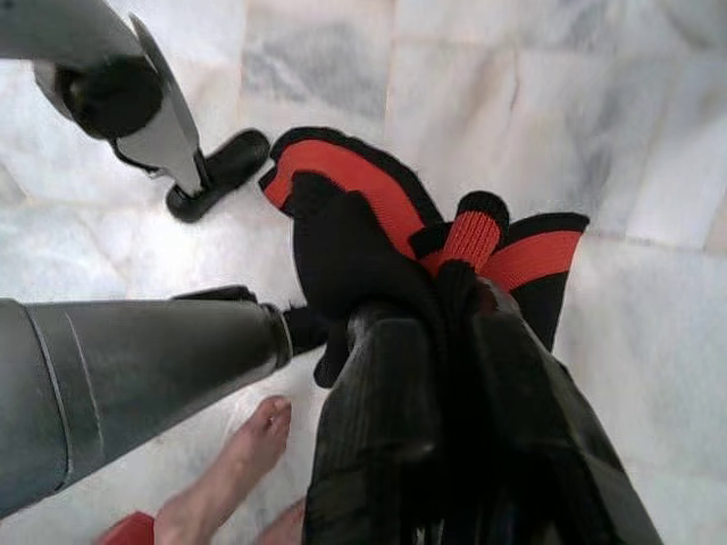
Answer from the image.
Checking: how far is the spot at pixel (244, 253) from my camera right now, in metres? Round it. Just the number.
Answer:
0.73
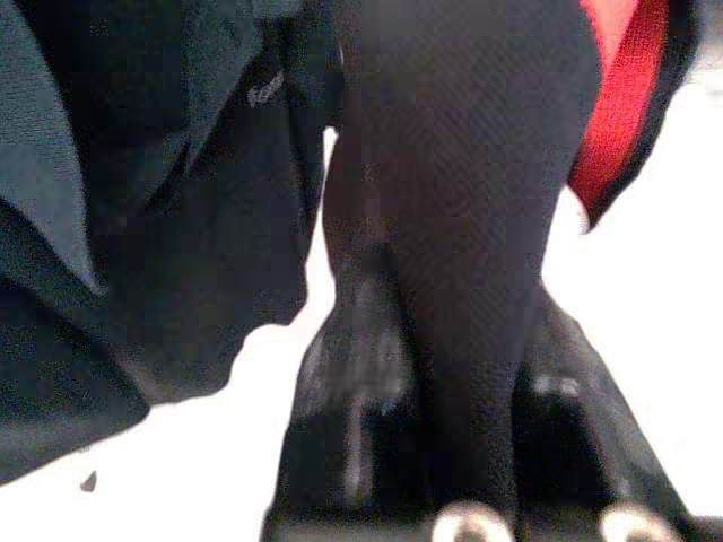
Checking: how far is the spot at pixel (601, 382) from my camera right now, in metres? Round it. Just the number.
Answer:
0.06
